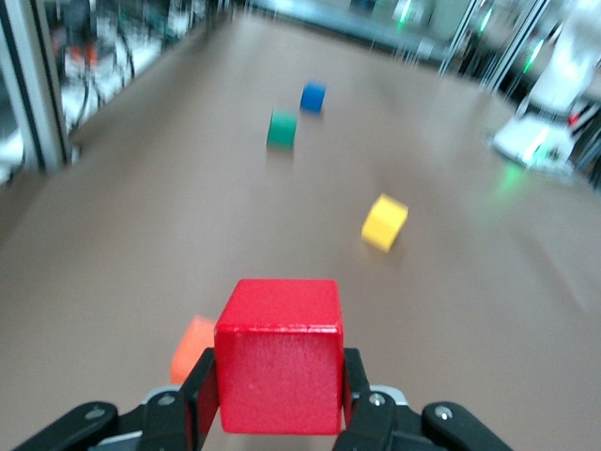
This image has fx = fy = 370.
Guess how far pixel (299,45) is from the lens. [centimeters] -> 134.6 centimeters
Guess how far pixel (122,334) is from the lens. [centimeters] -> 36.4 centimeters
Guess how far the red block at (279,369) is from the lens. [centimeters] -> 13.9 centimeters
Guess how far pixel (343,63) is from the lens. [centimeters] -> 130.3 centimeters
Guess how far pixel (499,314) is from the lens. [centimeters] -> 51.8 centimeters
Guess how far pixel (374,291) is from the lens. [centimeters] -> 49.4 centimeters
